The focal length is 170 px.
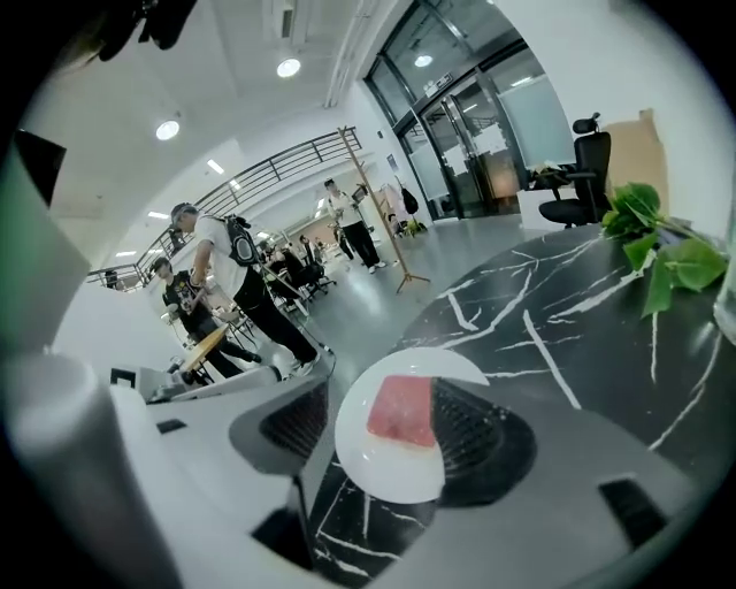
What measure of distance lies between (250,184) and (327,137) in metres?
2.479

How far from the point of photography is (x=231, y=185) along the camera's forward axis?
10.918 feet

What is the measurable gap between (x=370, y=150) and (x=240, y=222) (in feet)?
15.929

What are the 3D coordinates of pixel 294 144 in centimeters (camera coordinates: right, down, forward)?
(-212.0, -401.0, 360.4)

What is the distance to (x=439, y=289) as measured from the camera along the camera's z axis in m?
1.688

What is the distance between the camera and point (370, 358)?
129.1cm

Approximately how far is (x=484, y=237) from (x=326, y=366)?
2.695 m

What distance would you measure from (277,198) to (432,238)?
3.738 metres

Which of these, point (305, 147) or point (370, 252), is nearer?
point (370, 252)

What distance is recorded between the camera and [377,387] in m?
0.185

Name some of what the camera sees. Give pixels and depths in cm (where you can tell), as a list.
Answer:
- plate (385, 479)
- meat (403, 411): 14.6 cm

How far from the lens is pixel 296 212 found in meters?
4.114

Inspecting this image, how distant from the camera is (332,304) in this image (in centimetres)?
260.8

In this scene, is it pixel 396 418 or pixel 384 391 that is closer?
pixel 396 418

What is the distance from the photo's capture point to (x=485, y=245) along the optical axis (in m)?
2.055

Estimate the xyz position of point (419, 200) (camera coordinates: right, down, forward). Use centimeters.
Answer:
(120.2, -242.5, 418.7)

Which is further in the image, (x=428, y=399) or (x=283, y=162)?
(x=283, y=162)

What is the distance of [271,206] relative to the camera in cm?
361.2
